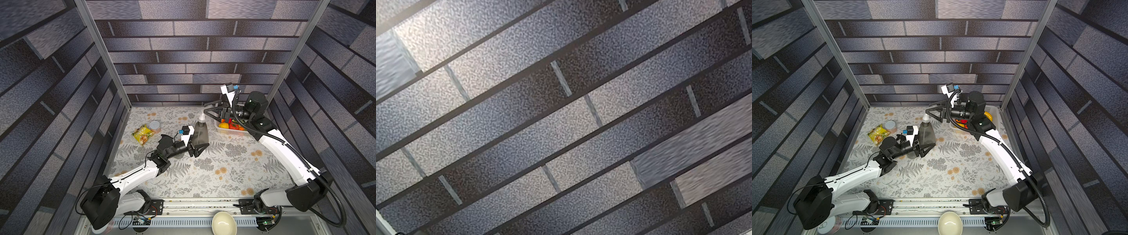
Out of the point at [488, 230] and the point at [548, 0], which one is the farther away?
The point at [488, 230], I'd say.
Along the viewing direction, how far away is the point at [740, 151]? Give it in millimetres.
Estimated at 694 mm.
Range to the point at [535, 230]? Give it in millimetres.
The camera is 745 mm from the point at [535, 230].
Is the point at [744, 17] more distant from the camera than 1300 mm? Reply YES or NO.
NO
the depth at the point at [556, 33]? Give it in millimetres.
659 mm.
